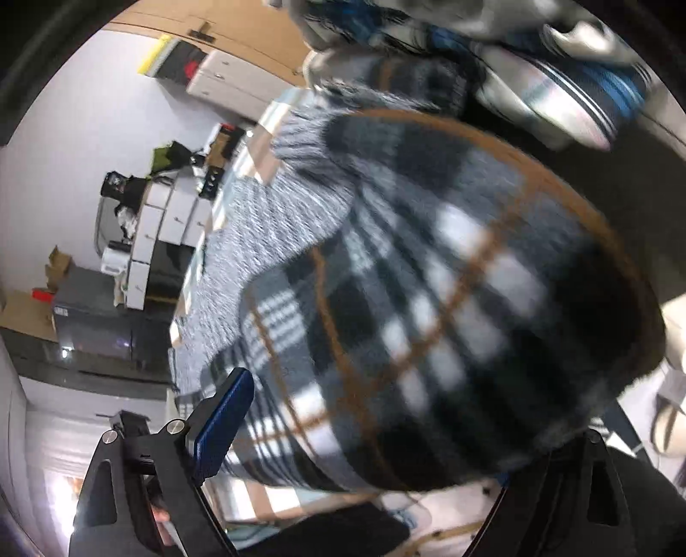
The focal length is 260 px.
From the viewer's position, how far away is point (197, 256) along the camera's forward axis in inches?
23.93

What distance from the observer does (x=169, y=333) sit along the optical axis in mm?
1593

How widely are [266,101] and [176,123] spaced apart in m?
0.691

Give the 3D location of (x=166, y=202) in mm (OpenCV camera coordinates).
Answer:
(-1003, -508, 1127)

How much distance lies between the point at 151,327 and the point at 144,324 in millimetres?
58

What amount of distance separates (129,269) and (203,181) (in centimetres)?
75.3

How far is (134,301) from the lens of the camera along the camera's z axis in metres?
1.294

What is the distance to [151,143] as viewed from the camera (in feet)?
3.643

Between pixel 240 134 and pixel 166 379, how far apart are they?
6.821 ft

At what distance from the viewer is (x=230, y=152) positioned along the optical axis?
3.248 feet

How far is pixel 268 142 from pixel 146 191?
3.934ft

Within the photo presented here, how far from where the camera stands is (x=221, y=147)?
1.035 m

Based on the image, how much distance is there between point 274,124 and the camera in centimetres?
38.3

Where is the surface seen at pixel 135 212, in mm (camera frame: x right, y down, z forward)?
(-1230, -475, 1084)

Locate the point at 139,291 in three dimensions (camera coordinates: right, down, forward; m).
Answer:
(-1.328, -0.029, 1.273)

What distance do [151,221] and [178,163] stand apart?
1.204 feet

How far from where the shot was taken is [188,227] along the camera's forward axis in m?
1.271

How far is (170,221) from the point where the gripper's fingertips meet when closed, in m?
1.526

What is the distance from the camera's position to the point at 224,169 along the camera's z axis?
1.019 meters
